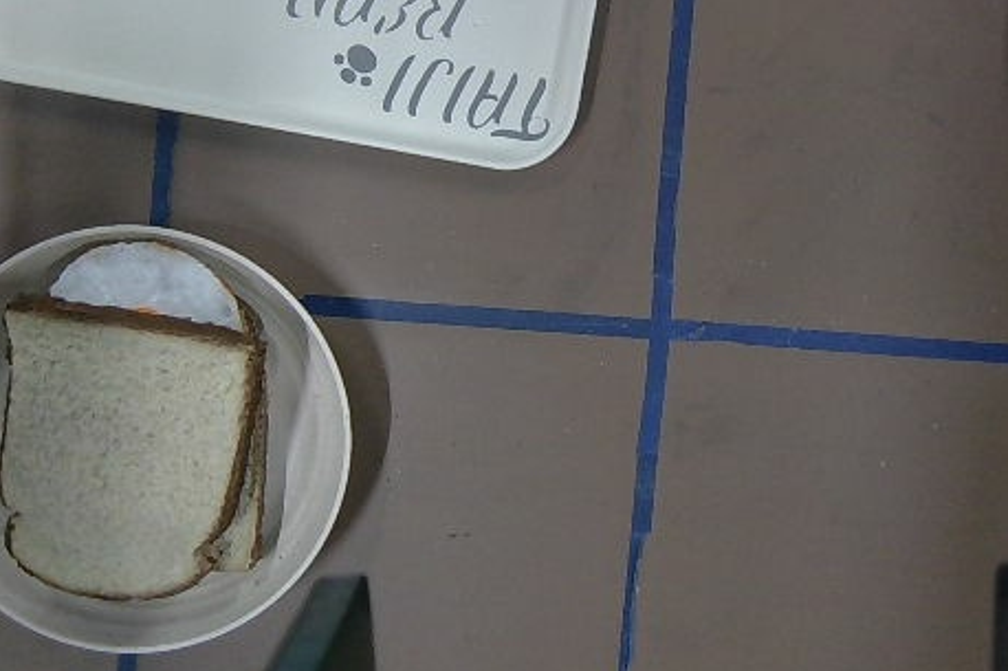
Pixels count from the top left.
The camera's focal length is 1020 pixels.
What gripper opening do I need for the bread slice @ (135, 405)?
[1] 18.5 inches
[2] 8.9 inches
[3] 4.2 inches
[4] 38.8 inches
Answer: 3
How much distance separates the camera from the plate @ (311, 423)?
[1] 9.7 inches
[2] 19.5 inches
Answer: 2
